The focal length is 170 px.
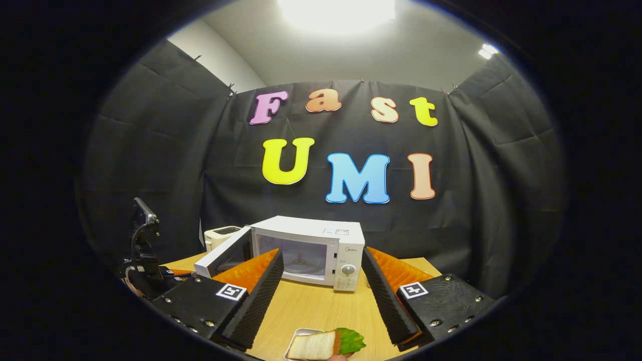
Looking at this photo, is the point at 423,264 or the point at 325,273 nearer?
the point at 325,273

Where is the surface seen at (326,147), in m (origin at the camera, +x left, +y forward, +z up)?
(-0.024, 0.915, 0.243)

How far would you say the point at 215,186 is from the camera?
3.162 feet

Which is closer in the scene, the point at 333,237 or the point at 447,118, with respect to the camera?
the point at 333,237

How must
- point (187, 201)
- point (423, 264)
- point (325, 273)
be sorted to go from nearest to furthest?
point (325, 273) → point (423, 264) → point (187, 201)

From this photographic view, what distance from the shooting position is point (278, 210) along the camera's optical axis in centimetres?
90.5

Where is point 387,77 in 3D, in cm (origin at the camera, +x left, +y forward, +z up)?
(-99.1, 176.1, 181.6)

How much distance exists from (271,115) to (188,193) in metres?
0.91

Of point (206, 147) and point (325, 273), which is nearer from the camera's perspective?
point (325, 273)

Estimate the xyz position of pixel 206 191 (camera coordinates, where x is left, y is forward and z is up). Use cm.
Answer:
(85.0, 96.3, -5.9)

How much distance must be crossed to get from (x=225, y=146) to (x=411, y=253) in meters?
1.46

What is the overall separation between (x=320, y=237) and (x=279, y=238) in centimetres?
17.8

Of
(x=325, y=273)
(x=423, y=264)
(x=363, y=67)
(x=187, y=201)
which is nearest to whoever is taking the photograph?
(x=325, y=273)

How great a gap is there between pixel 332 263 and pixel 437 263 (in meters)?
0.74

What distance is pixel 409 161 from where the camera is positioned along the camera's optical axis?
841 mm

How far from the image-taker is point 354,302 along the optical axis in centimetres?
39.3

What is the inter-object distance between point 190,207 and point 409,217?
4.923ft

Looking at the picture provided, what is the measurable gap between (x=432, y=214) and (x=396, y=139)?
55.5cm

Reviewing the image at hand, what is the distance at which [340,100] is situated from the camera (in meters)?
0.95

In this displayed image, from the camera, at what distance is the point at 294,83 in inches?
40.73

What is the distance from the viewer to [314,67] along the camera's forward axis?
1729 mm

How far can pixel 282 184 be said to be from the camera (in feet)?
3.02

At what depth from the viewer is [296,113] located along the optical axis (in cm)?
97.7
